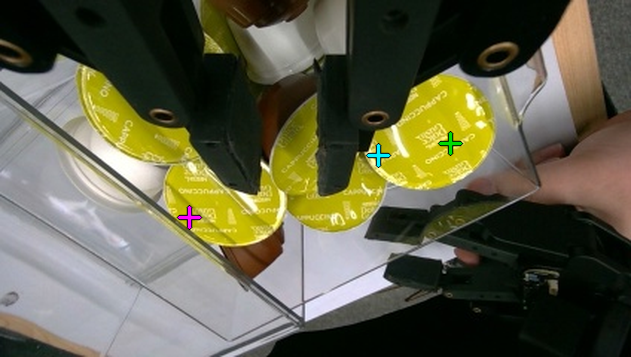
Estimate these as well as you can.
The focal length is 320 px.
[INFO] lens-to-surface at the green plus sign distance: 13.0 centimeters
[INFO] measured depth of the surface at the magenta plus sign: 14.2 centimeters
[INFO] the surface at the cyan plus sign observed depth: 14.1 centimeters
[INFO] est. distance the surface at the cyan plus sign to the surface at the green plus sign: 2.9 centimeters
